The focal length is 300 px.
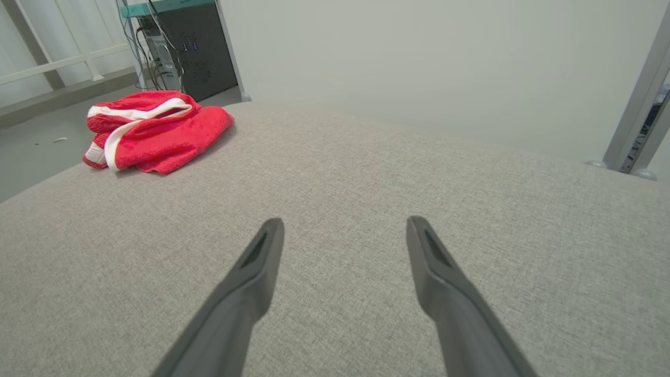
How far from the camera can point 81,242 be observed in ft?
0.862

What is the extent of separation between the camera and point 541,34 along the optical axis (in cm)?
47.8

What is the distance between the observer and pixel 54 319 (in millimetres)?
202

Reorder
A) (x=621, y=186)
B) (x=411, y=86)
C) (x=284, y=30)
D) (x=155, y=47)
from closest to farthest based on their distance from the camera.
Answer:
(x=621, y=186)
(x=411, y=86)
(x=284, y=30)
(x=155, y=47)

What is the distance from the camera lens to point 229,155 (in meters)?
0.360

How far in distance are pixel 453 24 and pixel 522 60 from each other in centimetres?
13.6

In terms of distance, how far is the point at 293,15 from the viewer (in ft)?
2.451

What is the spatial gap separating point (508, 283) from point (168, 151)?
1.147 feet

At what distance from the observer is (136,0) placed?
1480 millimetres

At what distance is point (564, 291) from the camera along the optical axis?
167 mm

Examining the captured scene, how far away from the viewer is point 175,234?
249 millimetres

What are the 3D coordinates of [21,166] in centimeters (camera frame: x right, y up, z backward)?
(-129.8, 9.0, -123.8)

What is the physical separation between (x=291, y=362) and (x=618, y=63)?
59.7 cm

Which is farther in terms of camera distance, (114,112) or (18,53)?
(18,53)

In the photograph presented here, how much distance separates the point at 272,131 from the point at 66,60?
2.353 meters

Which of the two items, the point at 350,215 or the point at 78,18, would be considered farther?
the point at 78,18

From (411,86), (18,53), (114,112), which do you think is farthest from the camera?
(18,53)

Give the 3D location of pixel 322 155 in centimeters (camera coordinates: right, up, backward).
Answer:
(-1.4, 3.7, -33.7)

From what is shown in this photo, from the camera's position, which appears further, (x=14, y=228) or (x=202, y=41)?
(x=202, y=41)

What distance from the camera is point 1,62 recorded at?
1.734 m

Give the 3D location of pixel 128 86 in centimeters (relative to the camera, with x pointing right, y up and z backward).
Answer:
(-142.4, 70.4, -211.3)

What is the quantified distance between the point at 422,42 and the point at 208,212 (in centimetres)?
53.0

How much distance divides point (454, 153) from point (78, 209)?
1.291 ft
